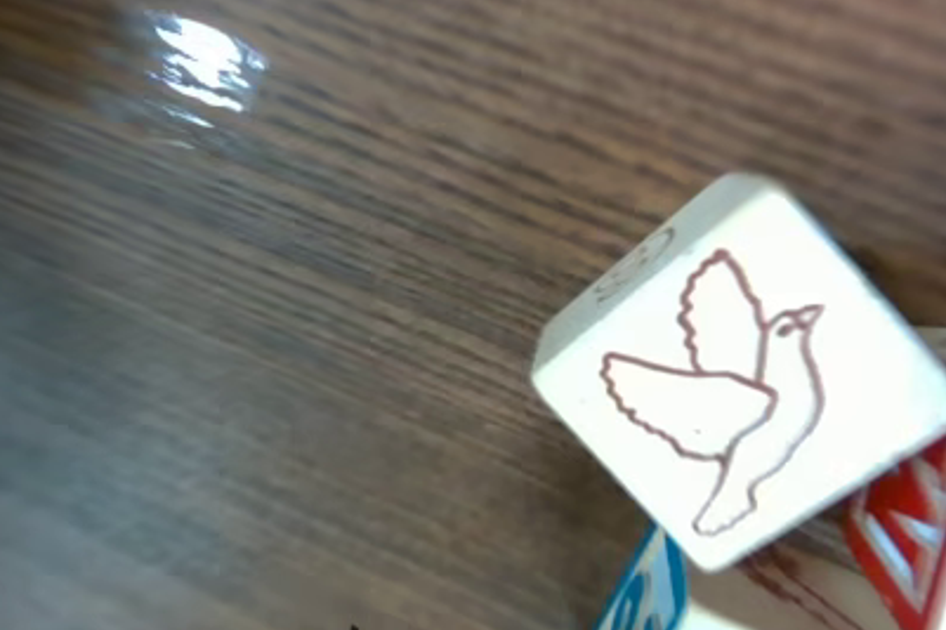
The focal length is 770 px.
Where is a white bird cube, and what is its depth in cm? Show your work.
Position in the image: (739, 376)
Endpoints: (624, 485), (863, 278)
Size in pixels = √((863 − 624)² + (485 − 278)²) = 316 px
True size ≈ 2.9 cm
Depth = focal length × true size / size in pixels = 770 × 2.9 / 316 = 7.1 cm
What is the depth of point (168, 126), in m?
0.114
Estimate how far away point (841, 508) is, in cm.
10.3
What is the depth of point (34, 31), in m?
0.116
